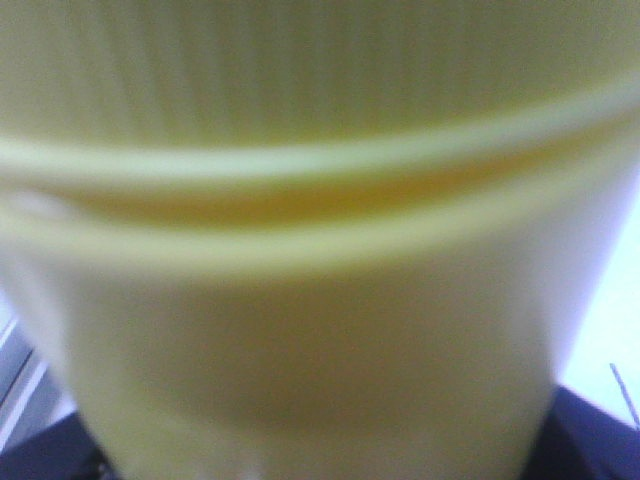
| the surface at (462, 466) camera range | 0.063 meters |
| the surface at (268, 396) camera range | 0.083 meters |
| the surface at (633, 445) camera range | 0.081 meters |
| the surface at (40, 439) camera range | 0.088 meters |
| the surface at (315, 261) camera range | 0.290 meters |
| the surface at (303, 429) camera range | 0.123 meters |
